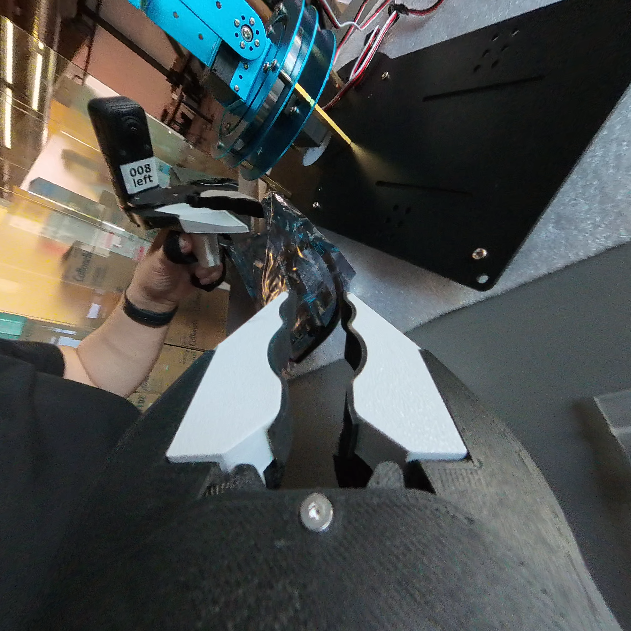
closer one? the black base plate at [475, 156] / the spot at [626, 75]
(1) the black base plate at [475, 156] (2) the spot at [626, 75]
(2) the spot at [626, 75]
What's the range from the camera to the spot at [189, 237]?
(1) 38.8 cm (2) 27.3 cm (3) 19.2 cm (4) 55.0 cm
(2) 27.3 cm
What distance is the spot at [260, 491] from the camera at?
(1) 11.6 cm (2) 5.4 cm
(2) 5.4 cm
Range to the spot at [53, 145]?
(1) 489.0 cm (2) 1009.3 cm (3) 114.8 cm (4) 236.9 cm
(4) 236.9 cm
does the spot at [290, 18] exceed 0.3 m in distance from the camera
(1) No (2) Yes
(1) No
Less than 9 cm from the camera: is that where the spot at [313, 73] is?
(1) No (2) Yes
(1) No
